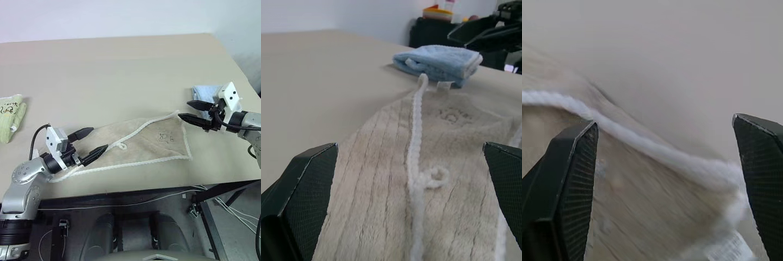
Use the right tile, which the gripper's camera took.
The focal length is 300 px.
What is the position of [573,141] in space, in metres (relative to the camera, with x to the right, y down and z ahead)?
(-0.020, 0.003, 0.077)

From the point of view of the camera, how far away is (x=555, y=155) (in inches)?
2.86

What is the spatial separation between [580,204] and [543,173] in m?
0.013

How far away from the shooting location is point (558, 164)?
7.0cm

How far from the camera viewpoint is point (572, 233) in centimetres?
7.0

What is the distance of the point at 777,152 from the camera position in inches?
2.93

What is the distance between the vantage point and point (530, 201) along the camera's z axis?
0.207 ft

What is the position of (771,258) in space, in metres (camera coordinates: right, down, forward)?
(0.030, 0.032, 0.079)

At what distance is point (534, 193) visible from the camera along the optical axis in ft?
0.211

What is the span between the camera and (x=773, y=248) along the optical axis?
0.257 ft

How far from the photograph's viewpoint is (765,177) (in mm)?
81

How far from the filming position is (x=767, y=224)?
0.265ft

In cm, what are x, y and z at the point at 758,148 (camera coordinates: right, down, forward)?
(2.9, 0.5, 8.5)
